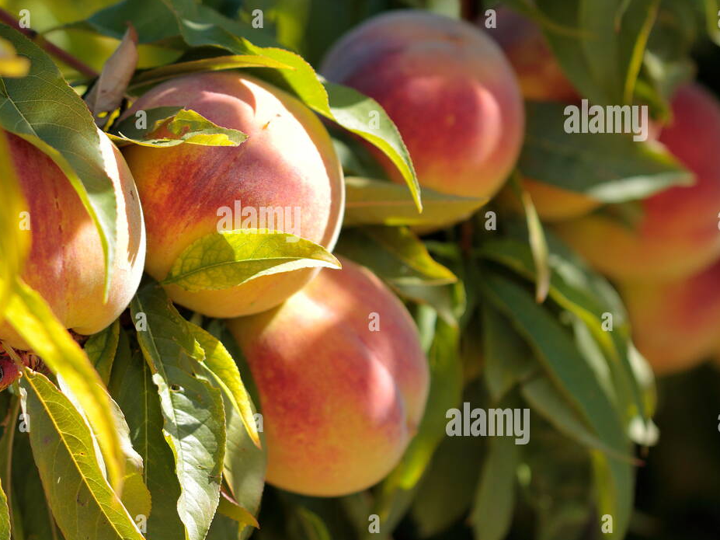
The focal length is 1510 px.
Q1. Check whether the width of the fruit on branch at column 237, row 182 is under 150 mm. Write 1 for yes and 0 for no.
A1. 1

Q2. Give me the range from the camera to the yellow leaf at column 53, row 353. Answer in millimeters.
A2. 372

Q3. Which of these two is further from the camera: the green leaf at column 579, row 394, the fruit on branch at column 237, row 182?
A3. green leaf

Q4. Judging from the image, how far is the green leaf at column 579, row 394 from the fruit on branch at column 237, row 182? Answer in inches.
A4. 7.5

